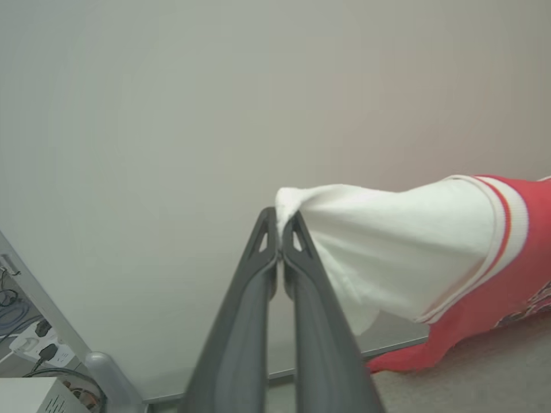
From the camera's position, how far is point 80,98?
25.2 cm

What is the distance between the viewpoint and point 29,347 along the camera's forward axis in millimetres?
718

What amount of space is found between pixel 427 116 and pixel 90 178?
376 mm

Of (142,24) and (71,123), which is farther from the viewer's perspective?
(71,123)

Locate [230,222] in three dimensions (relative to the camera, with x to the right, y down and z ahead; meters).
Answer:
(-0.055, 0.019, 0.341)

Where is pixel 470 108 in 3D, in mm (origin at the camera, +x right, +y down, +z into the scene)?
(223, -112, 317)

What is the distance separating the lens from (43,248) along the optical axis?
322 mm

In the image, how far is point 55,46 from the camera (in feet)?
0.752

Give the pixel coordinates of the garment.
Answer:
(418, 252)

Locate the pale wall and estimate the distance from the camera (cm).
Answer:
(247, 86), 27.0 cm

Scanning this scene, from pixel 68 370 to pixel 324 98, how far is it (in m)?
0.785

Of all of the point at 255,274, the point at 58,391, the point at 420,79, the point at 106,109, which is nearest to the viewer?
the point at 255,274

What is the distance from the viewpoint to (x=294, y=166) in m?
0.318

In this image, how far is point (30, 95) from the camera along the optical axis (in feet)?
0.799

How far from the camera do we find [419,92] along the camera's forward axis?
0.299 m

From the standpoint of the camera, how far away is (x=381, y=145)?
1.056ft

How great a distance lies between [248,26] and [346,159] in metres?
0.172

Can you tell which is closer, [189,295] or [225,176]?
[225,176]

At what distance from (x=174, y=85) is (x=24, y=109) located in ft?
0.475
